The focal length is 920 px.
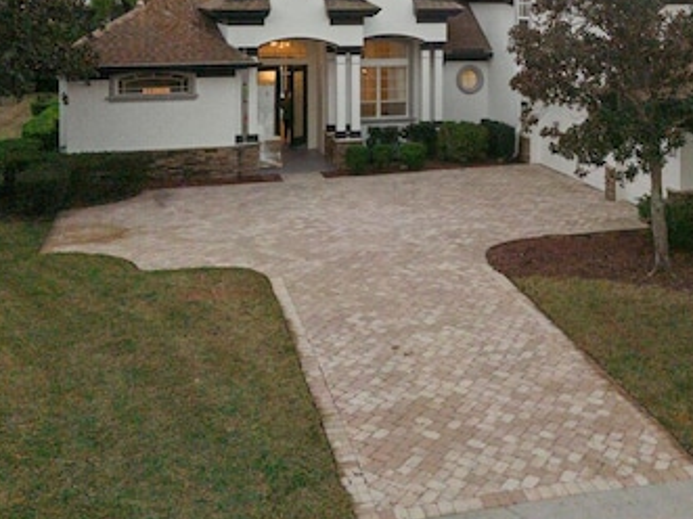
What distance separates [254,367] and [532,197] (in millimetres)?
11630

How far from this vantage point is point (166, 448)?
9069 millimetres

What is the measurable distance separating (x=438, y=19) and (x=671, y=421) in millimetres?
18950

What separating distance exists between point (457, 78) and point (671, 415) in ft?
64.7

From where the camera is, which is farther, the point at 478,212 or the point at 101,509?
the point at 478,212

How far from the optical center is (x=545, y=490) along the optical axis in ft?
26.8

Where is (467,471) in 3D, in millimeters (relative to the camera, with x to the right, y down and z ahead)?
(1115, 1916, 8534)

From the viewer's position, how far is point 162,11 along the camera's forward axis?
963 inches

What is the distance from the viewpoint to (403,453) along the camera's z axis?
8961 mm

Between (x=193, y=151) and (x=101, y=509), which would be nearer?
(x=101, y=509)

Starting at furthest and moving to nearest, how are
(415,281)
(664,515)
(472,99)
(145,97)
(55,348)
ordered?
(472,99) → (145,97) → (415,281) → (55,348) → (664,515)

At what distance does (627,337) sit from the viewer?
11586mm

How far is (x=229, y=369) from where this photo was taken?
11.0m

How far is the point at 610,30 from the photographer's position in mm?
13678

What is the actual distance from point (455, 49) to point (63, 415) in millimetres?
20116

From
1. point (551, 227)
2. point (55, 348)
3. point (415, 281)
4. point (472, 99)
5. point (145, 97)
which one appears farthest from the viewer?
point (472, 99)

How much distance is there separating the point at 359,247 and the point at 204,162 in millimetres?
8622

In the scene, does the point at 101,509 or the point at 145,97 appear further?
the point at 145,97

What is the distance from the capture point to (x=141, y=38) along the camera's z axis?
76.9 ft

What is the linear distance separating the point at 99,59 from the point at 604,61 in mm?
12980

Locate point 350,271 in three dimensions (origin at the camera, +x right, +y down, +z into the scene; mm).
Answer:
(86, 171, 15095)

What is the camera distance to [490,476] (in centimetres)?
844

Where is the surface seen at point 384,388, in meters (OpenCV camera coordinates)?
(0.44, 1.42, 10.46)
